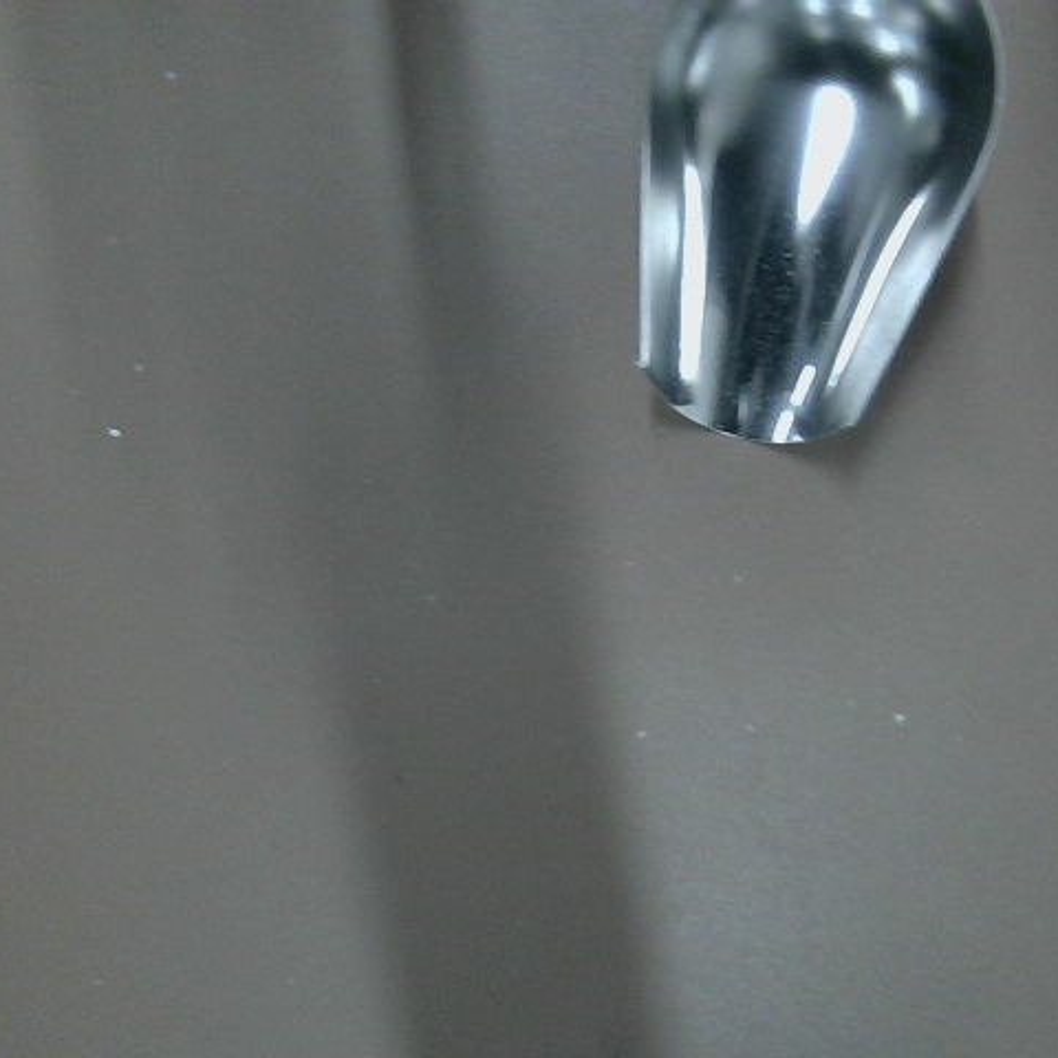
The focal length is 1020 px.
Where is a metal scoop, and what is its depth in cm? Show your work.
Location: (821, 210)
Edge pixels: (638, 222), (962, 222)
Size in the image = 962 - 638 = 324 px
Actual size ≈ 10.2 cm
Depth = focal length × actual size / size in the image = 1020 × 10.2 / 324 = 32.1 cm
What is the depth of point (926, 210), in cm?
31.9
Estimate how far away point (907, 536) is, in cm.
32.9
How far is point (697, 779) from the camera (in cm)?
33.7
